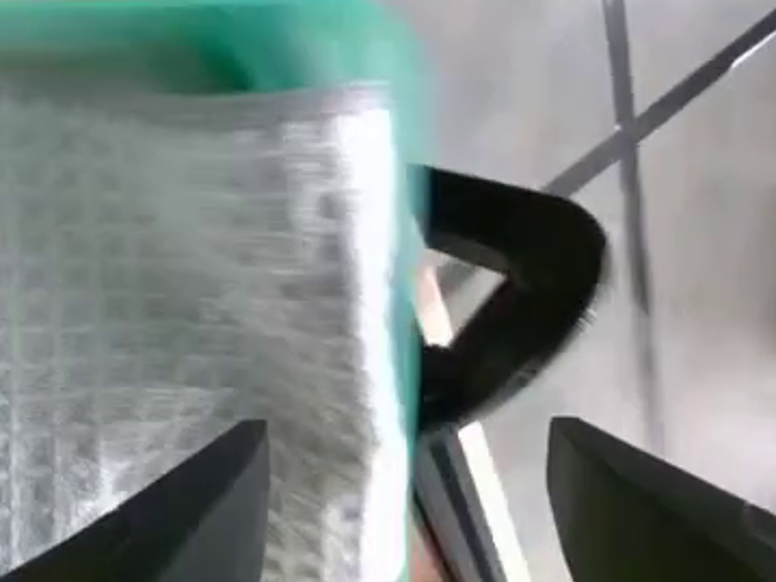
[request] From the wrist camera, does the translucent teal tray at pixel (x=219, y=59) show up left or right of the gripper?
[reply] left
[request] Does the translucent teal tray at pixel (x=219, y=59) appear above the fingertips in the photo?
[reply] Yes.
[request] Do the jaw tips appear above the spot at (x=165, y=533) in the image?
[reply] Yes.
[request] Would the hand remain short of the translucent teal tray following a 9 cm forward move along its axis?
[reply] No.
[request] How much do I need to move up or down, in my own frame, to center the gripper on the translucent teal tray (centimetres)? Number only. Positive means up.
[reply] 5.7
